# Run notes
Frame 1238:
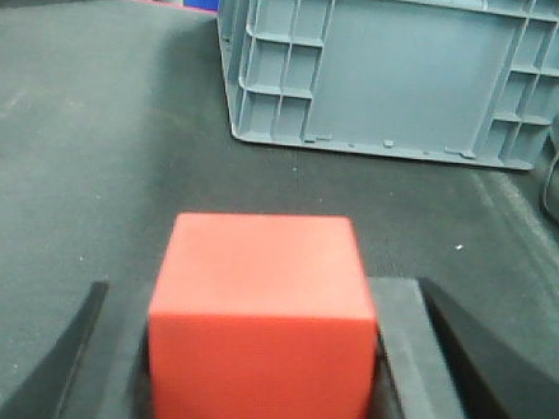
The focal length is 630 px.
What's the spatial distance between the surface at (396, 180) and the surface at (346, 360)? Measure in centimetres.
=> approx. 67 centimeters
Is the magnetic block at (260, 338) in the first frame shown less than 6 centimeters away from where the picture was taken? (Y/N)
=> N
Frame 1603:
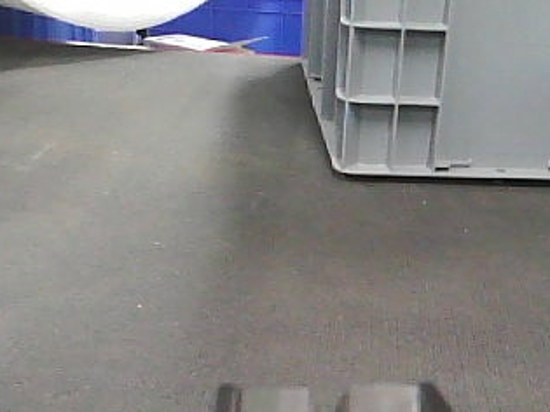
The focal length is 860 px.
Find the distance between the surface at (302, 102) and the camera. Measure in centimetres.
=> approx. 105 centimeters
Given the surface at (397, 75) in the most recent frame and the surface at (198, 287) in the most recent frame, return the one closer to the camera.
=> the surface at (198, 287) in the most recent frame
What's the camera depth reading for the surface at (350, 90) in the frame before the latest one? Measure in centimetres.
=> approx. 74 centimeters
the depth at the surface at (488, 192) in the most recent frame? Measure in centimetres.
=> approx. 75 centimeters
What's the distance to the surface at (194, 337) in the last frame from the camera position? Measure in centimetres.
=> approx. 49 centimeters
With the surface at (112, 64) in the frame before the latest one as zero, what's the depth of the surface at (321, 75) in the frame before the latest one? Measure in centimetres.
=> approx. -19 centimeters
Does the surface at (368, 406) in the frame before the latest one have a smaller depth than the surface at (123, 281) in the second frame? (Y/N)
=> Y
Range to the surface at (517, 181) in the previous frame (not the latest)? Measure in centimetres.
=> approx. 80 centimeters
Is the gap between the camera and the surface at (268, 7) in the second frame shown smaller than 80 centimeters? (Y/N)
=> N
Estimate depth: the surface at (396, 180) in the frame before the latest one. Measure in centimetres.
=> approx. 75 centimeters
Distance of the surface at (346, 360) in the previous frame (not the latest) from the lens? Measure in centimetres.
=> approx. 9 centimeters
